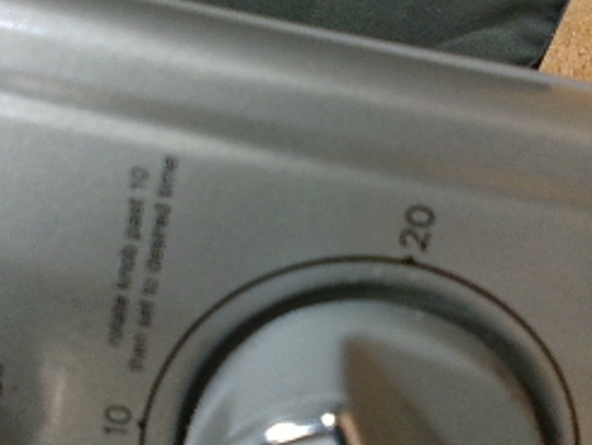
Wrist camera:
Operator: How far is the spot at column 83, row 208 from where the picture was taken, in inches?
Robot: 2.7
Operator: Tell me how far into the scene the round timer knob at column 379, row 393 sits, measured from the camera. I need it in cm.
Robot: 6.1
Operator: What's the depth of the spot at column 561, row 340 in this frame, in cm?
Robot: 7.1
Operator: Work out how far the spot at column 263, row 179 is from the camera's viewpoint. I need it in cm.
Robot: 6.7
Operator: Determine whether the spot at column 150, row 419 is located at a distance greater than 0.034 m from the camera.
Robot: Yes.
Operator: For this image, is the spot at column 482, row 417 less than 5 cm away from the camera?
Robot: No.
